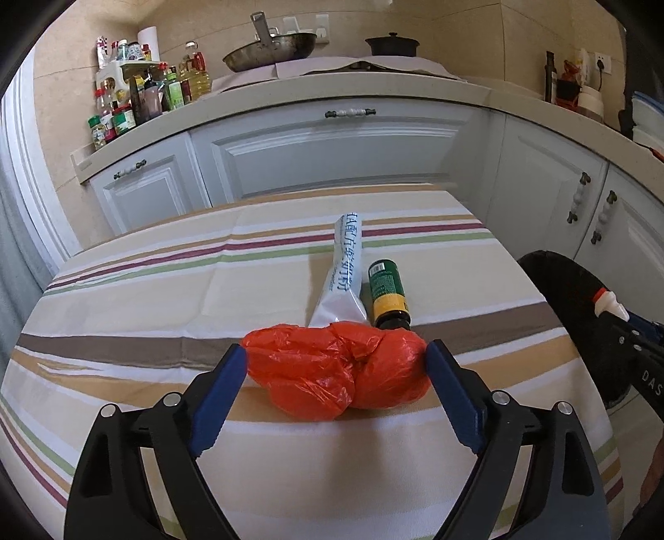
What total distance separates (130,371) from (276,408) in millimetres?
133

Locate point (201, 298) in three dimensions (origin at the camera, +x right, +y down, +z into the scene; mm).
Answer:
(-119, 17, 204)

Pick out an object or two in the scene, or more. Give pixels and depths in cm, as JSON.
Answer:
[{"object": "counter", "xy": [166, 290], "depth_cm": 21.4}, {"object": "red bag", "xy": [336, 369], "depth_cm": 11.3}]

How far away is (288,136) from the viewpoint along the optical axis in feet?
1.740

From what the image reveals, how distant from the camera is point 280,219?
294 mm

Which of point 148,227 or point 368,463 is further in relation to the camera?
point 148,227

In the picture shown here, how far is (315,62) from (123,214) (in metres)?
0.693

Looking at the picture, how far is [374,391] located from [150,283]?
10.02 inches

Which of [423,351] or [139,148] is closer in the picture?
[423,351]

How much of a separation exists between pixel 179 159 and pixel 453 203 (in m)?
0.615

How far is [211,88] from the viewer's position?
52.0cm

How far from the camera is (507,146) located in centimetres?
50.5

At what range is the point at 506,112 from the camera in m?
0.451

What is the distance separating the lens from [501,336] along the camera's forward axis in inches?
5.94

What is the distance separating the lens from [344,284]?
6.77 inches

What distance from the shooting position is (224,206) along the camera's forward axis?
34.0 cm

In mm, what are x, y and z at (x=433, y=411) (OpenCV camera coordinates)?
(55, 75, 123)

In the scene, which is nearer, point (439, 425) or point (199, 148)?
point (439, 425)
